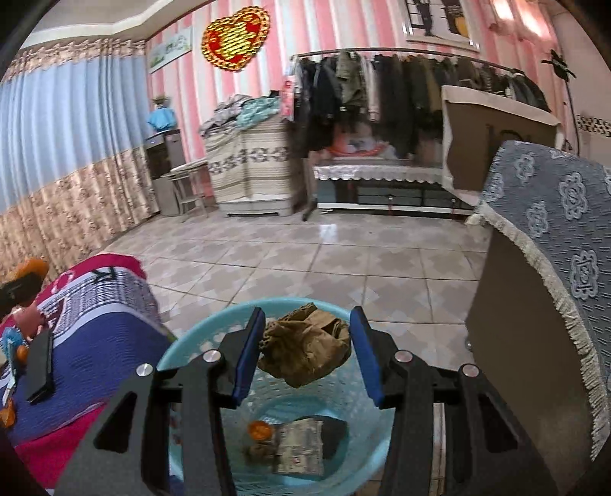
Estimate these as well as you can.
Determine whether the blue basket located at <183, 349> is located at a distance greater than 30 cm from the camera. no
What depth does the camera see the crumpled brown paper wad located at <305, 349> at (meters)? I'd estimate 0.107 m.
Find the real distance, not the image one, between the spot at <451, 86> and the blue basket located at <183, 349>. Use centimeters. About 168.6 cm.
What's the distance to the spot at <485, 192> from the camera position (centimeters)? 45.6 cm.
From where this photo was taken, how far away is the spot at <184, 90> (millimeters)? Its depth is about 1969 mm.
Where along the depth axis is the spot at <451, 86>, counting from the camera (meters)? The depth is 0.965 m.
